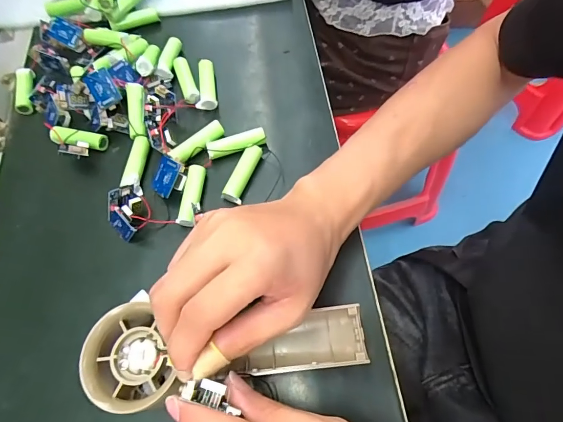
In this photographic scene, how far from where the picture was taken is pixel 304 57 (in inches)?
14.26

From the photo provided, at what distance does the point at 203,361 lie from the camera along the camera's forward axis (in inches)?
7.12

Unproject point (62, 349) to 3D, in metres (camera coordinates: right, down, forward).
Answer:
(-0.158, 0.100, 0.268)

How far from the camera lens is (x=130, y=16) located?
0.39m

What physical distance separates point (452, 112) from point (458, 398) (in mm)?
263

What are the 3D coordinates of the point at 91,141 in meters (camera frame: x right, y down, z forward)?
(-0.166, -0.061, 0.326)

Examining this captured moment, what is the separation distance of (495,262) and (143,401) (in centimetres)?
32.3

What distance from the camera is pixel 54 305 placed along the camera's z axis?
28.4 centimetres

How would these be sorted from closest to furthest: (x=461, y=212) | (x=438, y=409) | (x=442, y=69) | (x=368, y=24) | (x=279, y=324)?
(x=279, y=324) < (x=442, y=69) < (x=438, y=409) < (x=368, y=24) < (x=461, y=212)

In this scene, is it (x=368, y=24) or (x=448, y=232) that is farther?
(x=448, y=232)

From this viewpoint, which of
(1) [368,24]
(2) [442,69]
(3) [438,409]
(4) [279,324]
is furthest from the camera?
(1) [368,24]

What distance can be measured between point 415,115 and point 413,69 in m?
0.38

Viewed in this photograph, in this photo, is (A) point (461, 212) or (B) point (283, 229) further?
(A) point (461, 212)

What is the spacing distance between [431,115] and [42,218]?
33.0cm

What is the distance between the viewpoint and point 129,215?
0.28 meters

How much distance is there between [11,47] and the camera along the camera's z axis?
16.32 inches

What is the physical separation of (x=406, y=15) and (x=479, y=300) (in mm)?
402

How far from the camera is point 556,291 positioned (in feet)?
0.95

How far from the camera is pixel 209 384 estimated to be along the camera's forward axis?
0.18 metres

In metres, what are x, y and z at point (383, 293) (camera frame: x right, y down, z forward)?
(0.117, 0.094, 0.424)

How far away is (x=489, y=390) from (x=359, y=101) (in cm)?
49.1

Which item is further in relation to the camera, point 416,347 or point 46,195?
point 416,347

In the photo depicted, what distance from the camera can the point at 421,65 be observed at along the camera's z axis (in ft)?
1.99
